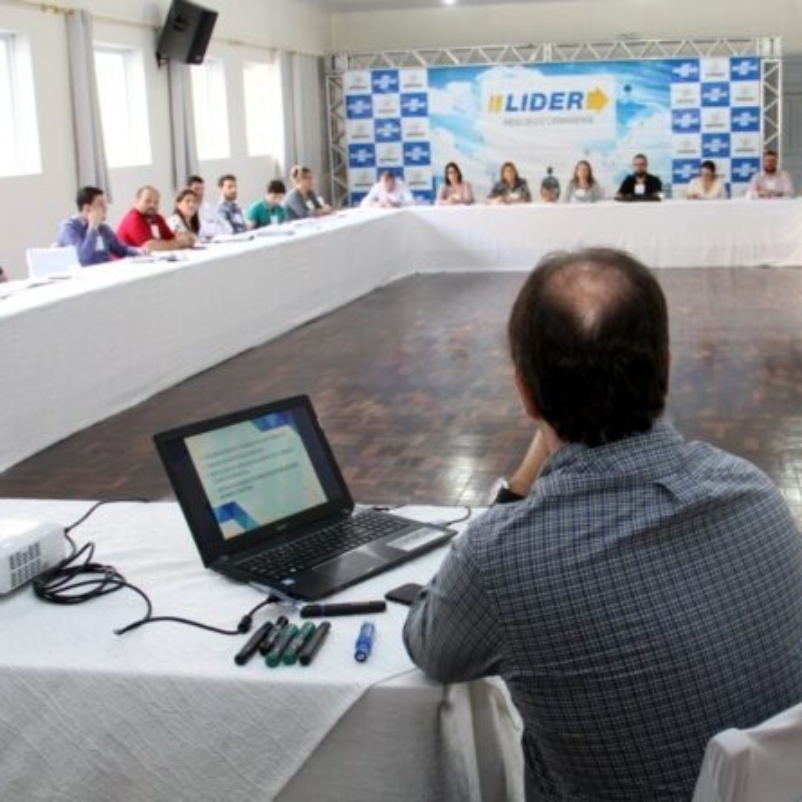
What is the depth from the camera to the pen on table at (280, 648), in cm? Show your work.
Edges: (293, 623), (269, 667)
Real span across the line of sight ≈ 6.6 cm
Span in pixels = √((293 - 269)² + (667 - 623)²) = 50 px
Focal length ≈ 1200 px
Distance from the camera = focal length · real span / span in pixels = 1200 · 6.6 / 50 = 158.4 cm
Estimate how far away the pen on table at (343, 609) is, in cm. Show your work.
Edges: (299, 610), (387, 607)
Real span across the line of sight ≈ 12.5 cm
Span in pixels = √((387 - 299)² + (610 - 607)²) = 88 px
Distance from the camera = focal length · real span / span in pixels = 1200 · 12.5 / 88 = 170.5 cm
